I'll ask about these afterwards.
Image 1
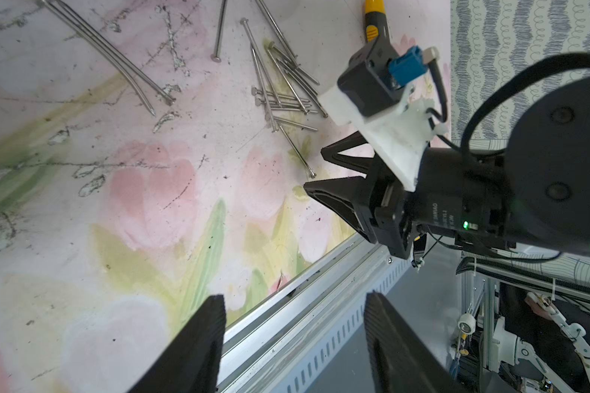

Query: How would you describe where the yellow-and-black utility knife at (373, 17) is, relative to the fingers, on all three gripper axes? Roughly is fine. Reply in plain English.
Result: Looks like 10 cm to the right, 10 cm up and 31 cm forward.
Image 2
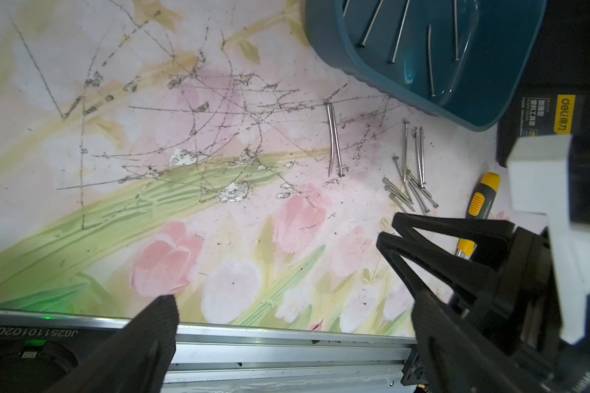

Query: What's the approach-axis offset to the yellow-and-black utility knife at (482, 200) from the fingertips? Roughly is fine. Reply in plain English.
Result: Around 27 cm forward.
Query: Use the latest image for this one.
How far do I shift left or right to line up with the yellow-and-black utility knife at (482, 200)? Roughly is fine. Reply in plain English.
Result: Should be 29 cm to the right.
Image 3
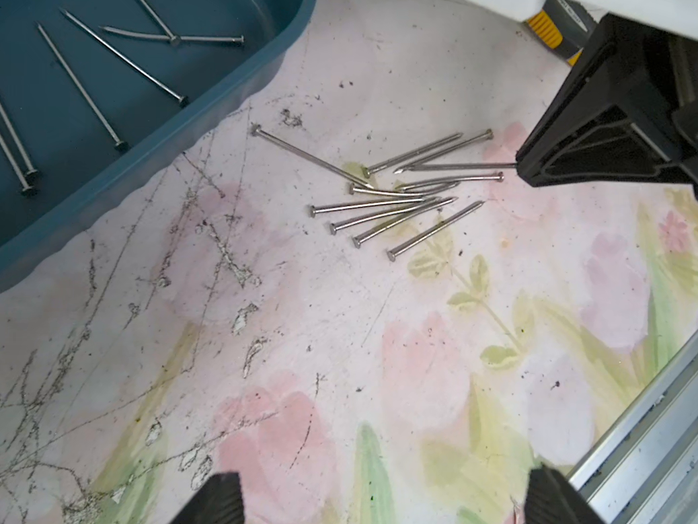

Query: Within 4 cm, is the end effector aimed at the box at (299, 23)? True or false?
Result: False.
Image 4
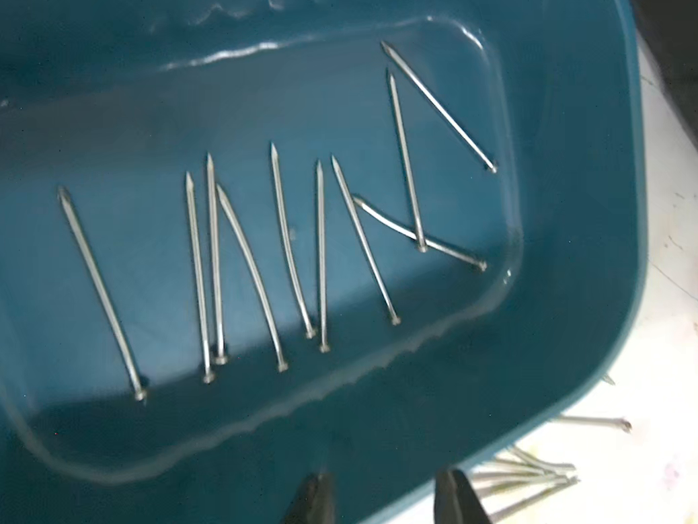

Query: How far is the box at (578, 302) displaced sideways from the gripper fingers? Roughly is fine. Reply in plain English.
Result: About 8 cm to the right, I think.
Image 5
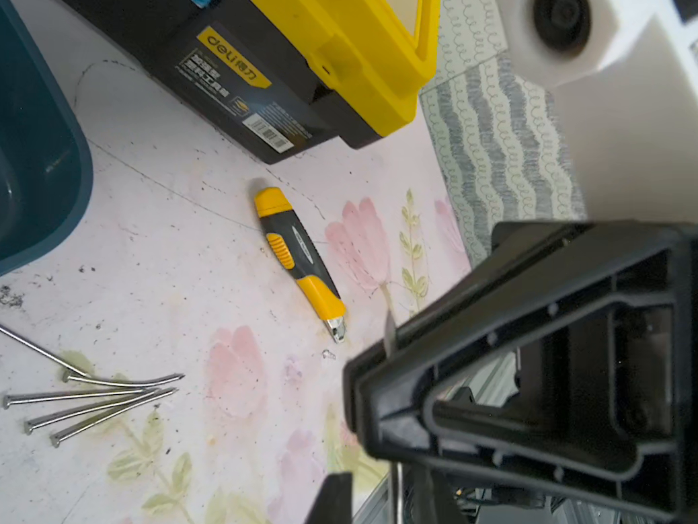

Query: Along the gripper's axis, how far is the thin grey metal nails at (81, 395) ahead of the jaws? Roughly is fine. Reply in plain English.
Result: 14 cm ahead.
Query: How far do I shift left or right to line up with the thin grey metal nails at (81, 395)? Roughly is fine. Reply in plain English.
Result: That's 18 cm to the left.
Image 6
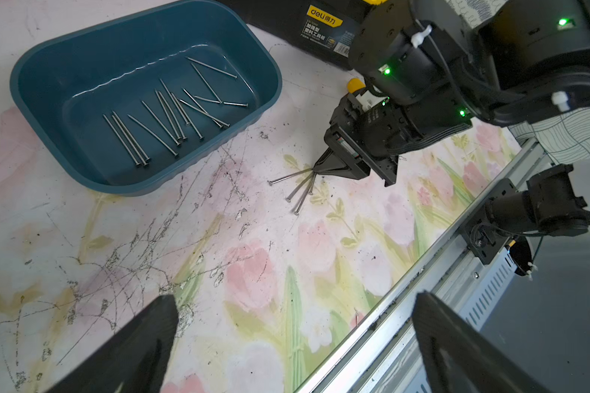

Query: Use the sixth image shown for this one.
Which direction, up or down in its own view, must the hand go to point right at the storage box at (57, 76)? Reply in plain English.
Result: Should be up.
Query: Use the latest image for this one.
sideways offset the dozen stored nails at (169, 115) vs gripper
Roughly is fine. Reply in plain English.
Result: Looks like 16 cm to the left.
